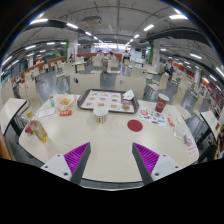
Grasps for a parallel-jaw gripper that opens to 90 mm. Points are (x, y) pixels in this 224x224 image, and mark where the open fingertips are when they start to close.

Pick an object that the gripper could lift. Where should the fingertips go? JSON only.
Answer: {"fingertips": [[92, 115], [108, 115]]}

